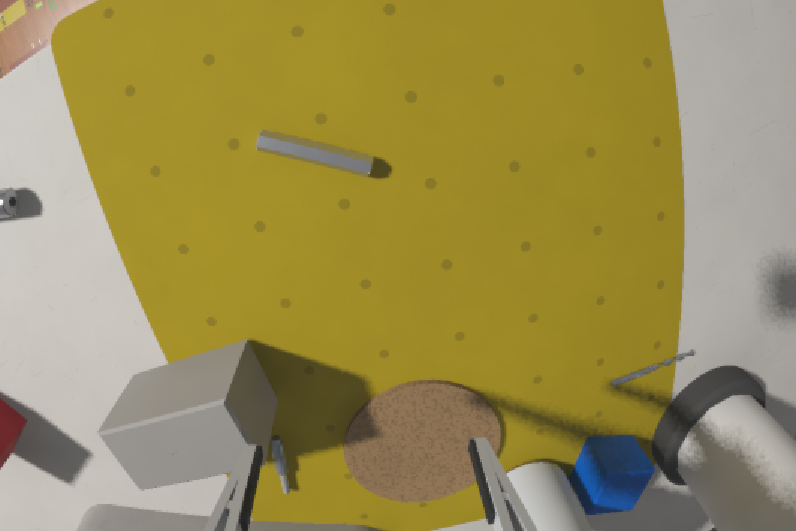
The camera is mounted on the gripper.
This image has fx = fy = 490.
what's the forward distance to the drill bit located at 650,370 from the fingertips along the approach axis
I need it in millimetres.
The gripper's remaining advance to be level with the drill bit located at 650,370 is 83 millimetres.

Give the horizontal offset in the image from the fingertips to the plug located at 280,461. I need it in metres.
For the fingers to line up with the plug located at 280,461, the hand should shift 0.045 metres left.

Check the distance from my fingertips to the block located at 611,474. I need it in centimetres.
The block located at 611,474 lies roughly 16.7 centimetres from the fingertips.

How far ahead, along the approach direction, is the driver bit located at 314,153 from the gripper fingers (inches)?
Projected onto the approach axis, the distance from the fingertips to the driver bit located at 314,153 comes to 3.1 inches.

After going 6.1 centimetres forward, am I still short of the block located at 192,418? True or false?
false

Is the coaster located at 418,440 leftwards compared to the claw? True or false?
false

